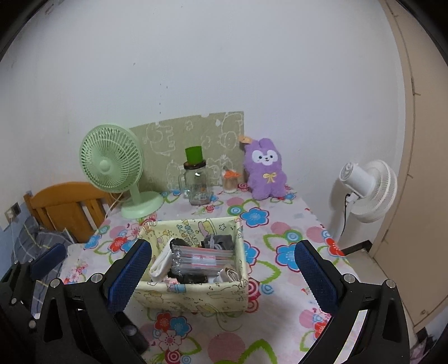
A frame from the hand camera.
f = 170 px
Determine the vector, in cm, from the camera's origin to the purple plush bunny, with components along x forward, y left, z up.
(54.5, -14.1, 6.6)

The camera defines the axes x forward, y left, z up. What's the position of the grey sock relative to it in cm?
(29.6, 0.7, -8.7)

how far is the white fan from the camera along each axis (x forward, y left, z up)? give three numbers in cm.
(53.3, -58.2, 0.4)

